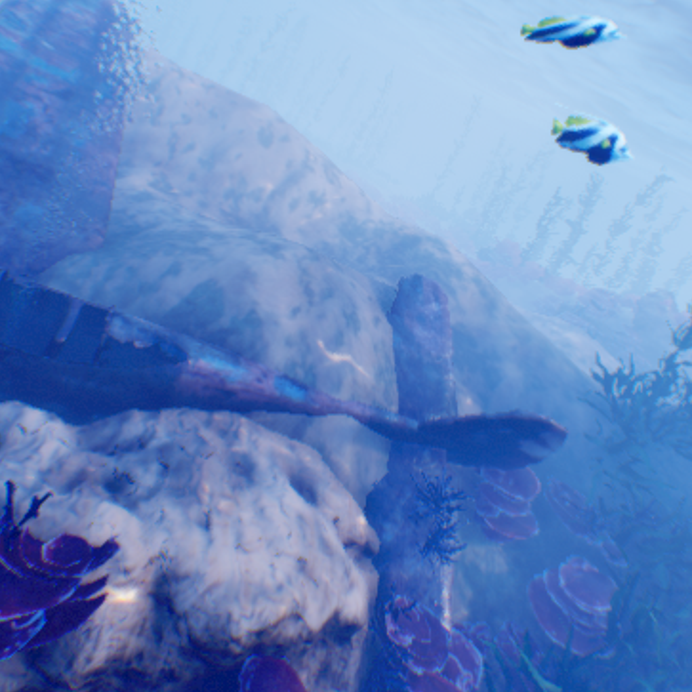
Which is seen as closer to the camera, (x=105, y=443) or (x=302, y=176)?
(x=105, y=443)

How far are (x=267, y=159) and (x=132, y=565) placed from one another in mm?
9022

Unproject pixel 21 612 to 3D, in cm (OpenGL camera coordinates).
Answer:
(-200, -161, -431)

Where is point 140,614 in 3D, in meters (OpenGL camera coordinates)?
(-1.46, -1.88, -4.93)

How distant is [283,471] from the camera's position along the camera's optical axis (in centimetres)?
677

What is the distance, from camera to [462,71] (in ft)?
201

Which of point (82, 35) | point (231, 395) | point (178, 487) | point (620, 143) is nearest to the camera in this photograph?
point (620, 143)

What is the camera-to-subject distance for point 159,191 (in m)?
10.7

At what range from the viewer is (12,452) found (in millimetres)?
5707

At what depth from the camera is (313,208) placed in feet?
40.4

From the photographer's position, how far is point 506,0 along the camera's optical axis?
29.0m

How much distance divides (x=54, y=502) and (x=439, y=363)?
18.0 ft

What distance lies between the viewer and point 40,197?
8.44 metres

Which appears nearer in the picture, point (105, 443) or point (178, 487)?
point (178, 487)

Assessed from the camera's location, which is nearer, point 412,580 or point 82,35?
point 412,580

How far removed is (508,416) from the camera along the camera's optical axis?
762cm

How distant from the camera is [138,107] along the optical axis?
11.7m

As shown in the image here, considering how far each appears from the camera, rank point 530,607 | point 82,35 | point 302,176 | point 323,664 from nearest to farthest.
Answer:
point 323,664, point 530,607, point 82,35, point 302,176

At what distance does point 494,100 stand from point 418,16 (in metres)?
28.3

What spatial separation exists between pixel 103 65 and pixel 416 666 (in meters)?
9.47

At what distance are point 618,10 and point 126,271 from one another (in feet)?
77.5

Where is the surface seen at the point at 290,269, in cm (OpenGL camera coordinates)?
(-73, 109, -831)

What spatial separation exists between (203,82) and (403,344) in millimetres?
7669
